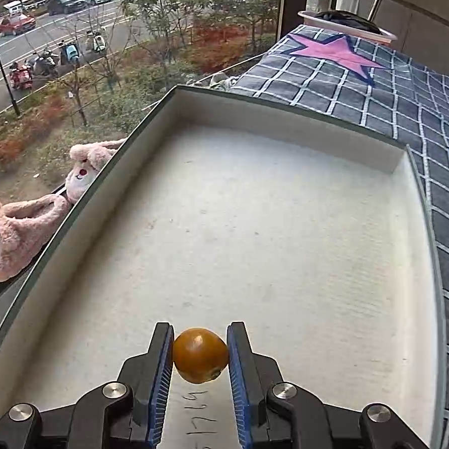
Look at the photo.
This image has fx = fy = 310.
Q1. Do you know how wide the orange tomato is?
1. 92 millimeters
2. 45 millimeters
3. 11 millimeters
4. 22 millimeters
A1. 4

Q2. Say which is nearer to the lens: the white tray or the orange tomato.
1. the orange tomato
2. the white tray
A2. 1

